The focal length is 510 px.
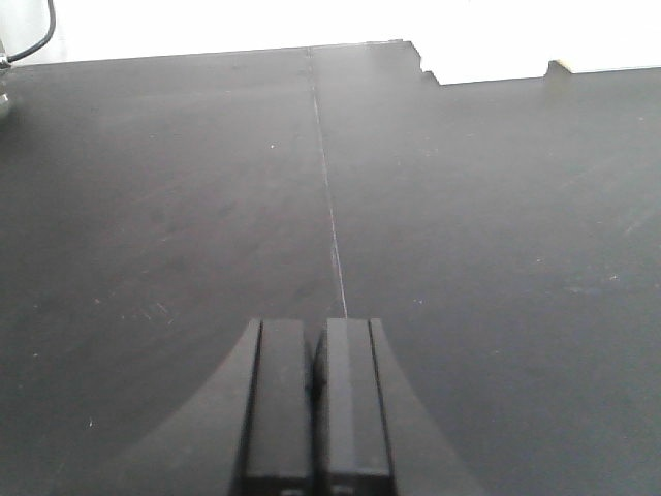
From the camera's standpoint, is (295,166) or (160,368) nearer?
(160,368)

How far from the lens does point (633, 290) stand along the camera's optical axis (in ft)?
1.045

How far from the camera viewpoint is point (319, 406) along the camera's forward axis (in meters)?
0.086

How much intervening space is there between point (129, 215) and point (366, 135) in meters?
0.239

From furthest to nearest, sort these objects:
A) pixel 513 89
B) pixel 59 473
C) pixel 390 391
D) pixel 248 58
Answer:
pixel 248 58, pixel 513 89, pixel 59 473, pixel 390 391

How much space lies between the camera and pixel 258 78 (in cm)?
68.2

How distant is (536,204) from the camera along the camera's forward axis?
39.9cm

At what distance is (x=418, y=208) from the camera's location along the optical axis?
40.3 cm

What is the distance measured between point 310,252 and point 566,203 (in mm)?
204

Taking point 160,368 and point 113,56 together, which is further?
point 113,56

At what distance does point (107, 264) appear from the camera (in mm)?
371

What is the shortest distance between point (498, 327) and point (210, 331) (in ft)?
0.559

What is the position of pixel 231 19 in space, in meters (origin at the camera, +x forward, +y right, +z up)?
(0.746, -0.126, 0.300)

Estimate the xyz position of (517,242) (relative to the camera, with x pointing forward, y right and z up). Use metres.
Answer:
(0.360, 0.140, -0.012)

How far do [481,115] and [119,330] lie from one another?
406 millimetres

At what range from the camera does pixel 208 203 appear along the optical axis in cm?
43.3

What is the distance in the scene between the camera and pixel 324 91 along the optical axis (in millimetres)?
631

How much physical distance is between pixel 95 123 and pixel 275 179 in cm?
26.1

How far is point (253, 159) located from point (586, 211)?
0.289 m

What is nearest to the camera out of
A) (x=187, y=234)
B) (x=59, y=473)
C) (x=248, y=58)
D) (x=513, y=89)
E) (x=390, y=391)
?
(x=390, y=391)

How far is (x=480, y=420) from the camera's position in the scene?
0.251 m

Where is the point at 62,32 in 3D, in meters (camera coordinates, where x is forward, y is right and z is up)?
(0.740, -0.369, 0.278)

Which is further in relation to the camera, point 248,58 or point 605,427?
point 248,58
